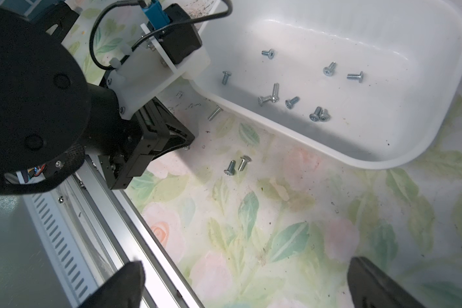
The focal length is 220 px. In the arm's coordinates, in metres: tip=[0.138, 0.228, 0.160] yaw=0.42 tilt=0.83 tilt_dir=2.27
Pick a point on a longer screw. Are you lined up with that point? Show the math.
Longer screw: at (313, 116)
Spot straight below the gripper: (281, 240)
Gap right in the picture ≈ 0.045 m
Gap up in the picture ≈ 0.125 m
Picture right, in the arm's axes = (cos(yaw), sin(yaw)) = (cos(0.42), sin(0.42)) = (0.913, 0.408)
Picture up, in the arm's axes = (-sin(yaw), cos(yaw)) = (-0.408, 0.913)
Move = gap right * picture right + gap up * picture up = 0.045 * (0.913, 0.408) + 0.125 * (-0.408, 0.913) = (-0.010, 0.132) m
Goal = tip + move = (0.138, 0.228) + (-0.010, 0.132) = (0.128, 0.360) m
Length of the move = sqrt((-0.010)^2 + 0.132^2) = 0.132 m
Lined up (within 0.02 m)? 0.132 >= 0.02, so no
